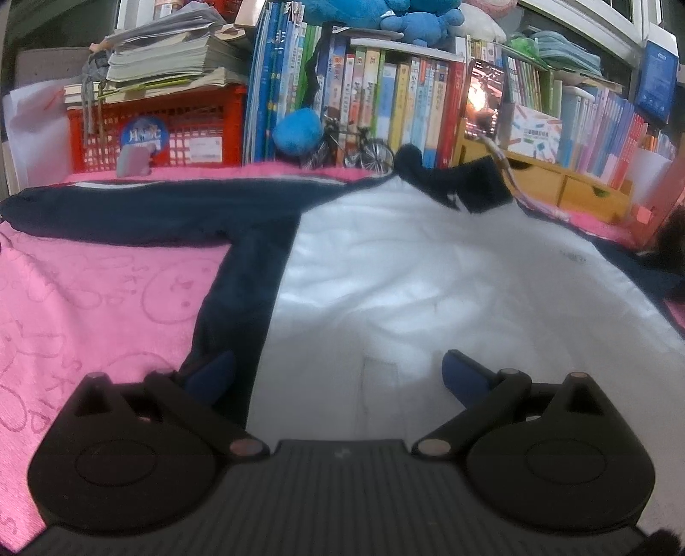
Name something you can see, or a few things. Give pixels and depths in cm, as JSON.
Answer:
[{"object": "blue ball", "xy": [297, 130], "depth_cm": 42.4}, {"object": "jacket", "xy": [428, 273], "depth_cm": 22.1}, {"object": "wooden drawer box", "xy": [569, 188], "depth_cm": 50.6}, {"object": "red crate", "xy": [234, 125], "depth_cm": 43.6}, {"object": "dark collar", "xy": [466, 188], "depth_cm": 44.0}, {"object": "small model bicycle", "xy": [355, 147], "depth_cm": 50.1}]

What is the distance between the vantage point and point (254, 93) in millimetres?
425

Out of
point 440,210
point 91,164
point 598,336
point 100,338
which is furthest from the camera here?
point 91,164

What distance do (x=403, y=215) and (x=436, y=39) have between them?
0.374m

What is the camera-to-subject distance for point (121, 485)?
3.9 centimetres

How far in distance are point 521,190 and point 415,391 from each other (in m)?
0.493

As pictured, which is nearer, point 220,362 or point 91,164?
point 220,362

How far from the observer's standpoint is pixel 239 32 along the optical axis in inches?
14.35

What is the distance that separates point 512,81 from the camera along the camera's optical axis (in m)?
0.477

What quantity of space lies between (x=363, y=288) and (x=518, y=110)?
49.9cm

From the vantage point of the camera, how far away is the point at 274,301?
0.179 m

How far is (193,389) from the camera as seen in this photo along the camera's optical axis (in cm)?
9.1

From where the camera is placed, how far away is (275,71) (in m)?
0.415

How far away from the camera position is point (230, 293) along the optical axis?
17.5cm

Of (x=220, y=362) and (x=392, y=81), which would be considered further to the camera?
(x=392, y=81)

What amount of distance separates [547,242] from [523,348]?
217 millimetres

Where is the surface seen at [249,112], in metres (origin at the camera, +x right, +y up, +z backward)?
(-0.144, 0.256, -0.439)

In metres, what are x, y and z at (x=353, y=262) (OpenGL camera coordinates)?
(0.008, 0.010, -0.227)
